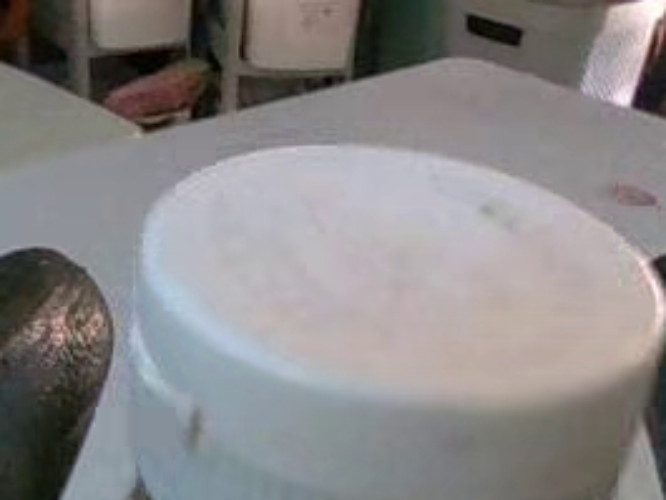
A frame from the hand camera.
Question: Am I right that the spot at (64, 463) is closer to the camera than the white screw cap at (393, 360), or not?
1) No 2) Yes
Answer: 1) No

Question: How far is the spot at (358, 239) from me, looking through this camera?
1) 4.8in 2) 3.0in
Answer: 2) 3.0in

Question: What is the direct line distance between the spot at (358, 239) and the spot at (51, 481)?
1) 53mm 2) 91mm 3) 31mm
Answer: 3) 31mm

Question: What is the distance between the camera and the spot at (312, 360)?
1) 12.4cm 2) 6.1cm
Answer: 2) 6.1cm

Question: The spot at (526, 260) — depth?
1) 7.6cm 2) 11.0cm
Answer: 1) 7.6cm

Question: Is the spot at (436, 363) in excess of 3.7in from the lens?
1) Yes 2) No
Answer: 2) No

